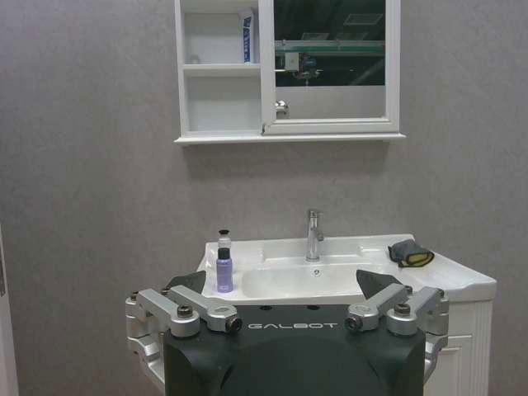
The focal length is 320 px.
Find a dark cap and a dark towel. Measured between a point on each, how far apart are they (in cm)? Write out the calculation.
Dark cap: pixel (223, 253), depth ≈ 88.4 cm
Dark towel: pixel (410, 253), depth ≈ 108.5 cm
Offset in the image plane ≈ 60.4 cm
Depth offset = 108.5 - 88.4 = 20.1 cm
Straight-line distance = √(offset in the image plane² + depth offset²) = √(60.4² + 20.1²) = 63.7 cm
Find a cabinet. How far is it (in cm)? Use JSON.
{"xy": [216, 98], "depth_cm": 117.4}
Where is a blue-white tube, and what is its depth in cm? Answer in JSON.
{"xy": [247, 37], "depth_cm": 113.1}
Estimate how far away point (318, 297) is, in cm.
78.2
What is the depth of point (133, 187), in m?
1.191
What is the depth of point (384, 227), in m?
1.266
